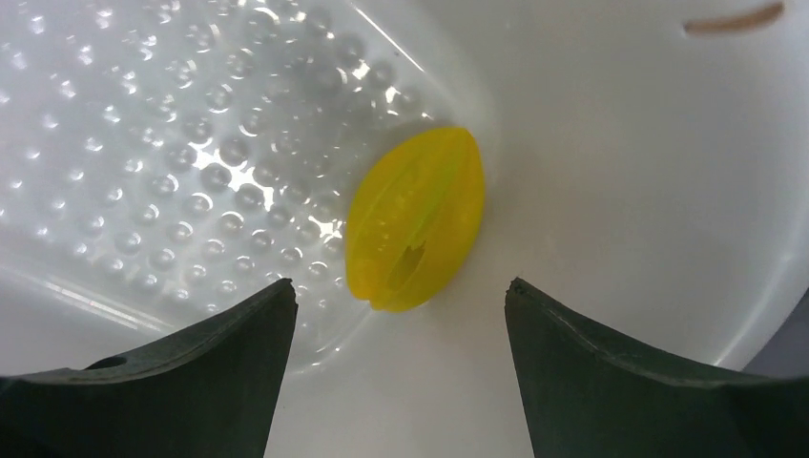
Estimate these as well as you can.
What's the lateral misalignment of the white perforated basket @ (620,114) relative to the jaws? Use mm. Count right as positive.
71

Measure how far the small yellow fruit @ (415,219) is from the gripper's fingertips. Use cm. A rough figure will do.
5

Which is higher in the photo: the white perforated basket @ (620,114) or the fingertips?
the white perforated basket @ (620,114)

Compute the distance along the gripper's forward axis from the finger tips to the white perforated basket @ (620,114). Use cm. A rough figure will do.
3

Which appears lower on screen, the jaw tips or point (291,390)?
point (291,390)

